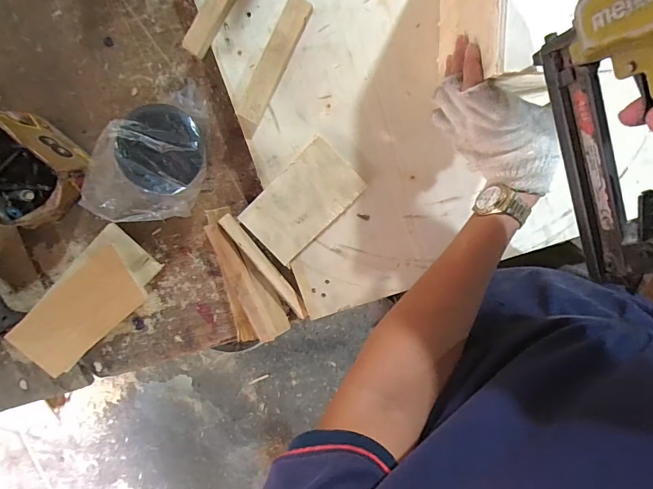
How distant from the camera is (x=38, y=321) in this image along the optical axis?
52.5 centimetres

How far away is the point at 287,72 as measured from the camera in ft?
1.528

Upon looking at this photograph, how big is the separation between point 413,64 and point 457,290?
28.7 cm

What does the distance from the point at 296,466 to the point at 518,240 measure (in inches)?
15.82

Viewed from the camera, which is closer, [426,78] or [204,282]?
[426,78]

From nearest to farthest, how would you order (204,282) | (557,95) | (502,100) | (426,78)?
(557,95) < (502,100) < (426,78) < (204,282)

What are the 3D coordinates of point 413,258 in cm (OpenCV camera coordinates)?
(11.9, 1.9, 51.0)

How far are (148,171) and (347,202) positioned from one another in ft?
0.816

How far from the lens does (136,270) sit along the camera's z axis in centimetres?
52.5

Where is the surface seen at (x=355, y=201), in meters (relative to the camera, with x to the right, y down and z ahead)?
(0.039, -0.057, 0.498)

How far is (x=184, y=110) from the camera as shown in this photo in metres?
0.459

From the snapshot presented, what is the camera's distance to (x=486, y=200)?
0.391 metres

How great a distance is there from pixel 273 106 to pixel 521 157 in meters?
0.294

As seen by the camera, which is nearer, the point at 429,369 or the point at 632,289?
the point at 632,289

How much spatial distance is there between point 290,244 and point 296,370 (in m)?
1.007

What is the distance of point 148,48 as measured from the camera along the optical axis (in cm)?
49.4

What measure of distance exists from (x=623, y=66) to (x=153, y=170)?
0.450m

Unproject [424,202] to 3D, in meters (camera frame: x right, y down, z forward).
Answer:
(0.130, -0.056, 0.498)

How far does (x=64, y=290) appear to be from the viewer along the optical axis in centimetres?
52.6

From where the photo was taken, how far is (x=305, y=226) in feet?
1.638

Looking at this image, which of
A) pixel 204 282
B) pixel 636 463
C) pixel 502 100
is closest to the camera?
pixel 636 463

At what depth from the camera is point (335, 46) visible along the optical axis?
46.6 centimetres

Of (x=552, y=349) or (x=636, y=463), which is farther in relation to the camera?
(x=552, y=349)
